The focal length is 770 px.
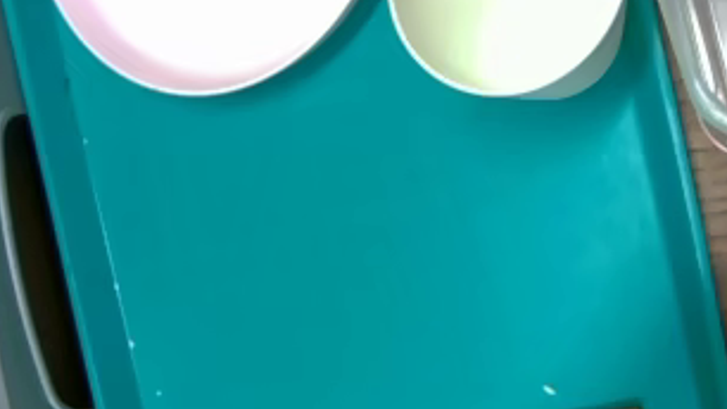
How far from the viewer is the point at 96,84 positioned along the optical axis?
0.423 metres

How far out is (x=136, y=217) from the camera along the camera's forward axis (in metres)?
0.413

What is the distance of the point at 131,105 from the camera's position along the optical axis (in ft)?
1.356

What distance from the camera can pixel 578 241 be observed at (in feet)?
1.024

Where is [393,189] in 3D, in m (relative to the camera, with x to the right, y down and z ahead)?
(0.015, -0.007, 0.350)

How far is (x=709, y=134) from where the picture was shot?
0.944 ft

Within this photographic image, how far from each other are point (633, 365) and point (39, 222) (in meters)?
0.295

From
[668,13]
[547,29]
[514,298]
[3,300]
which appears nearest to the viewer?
[547,29]

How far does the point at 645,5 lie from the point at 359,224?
0.154 m

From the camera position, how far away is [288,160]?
374 mm

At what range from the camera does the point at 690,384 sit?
0.954 feet

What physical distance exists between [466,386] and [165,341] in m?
0.160

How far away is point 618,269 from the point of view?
305 mm

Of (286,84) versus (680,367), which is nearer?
(680,367)

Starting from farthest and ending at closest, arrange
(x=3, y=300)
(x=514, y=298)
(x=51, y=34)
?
(x=51, y=34)
(x=3, y=300)
(x=514, y=298)

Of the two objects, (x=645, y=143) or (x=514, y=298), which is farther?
(x=514, y=298)

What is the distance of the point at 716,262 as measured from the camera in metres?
0.288

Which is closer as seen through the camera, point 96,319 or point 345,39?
point 345,39

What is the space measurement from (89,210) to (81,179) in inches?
0.62

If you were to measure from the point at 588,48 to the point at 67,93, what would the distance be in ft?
0.950

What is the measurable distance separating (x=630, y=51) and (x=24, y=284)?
301 millimetres

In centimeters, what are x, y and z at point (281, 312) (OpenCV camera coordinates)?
(-3.7, 5.2, 37.6)

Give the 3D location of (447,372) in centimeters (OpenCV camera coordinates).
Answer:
(3.8, 7.4, 33.8)
